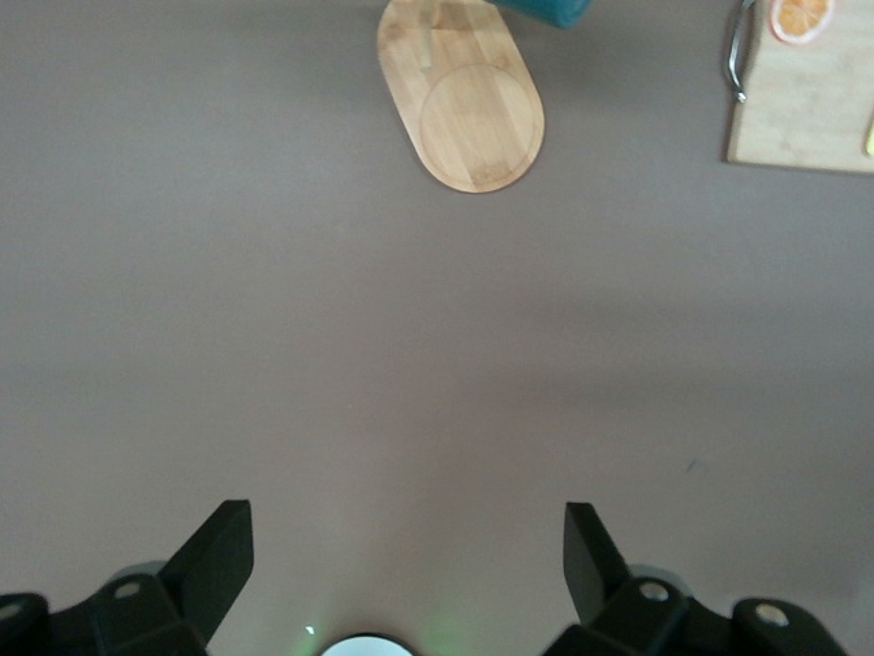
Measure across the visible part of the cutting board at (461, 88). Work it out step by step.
True size ≈ 13.8 cm
Edge pixels: (399, 114), (524, 62)
Size in pixels = √((524 - 399)² + (114 - 62)²) = 135 px
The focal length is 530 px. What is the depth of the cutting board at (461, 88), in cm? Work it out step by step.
Depth = focal length · true size / size in pixels = 530 · 13.8 / 135 = 54.2 cm
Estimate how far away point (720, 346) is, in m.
0.610
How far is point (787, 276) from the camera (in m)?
0.595
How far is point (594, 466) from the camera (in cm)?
63.8
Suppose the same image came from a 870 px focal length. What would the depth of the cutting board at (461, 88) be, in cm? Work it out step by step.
Depth = focal length · true size / size in pixels = 870 · 13.8 / 135 = 88.9 cm
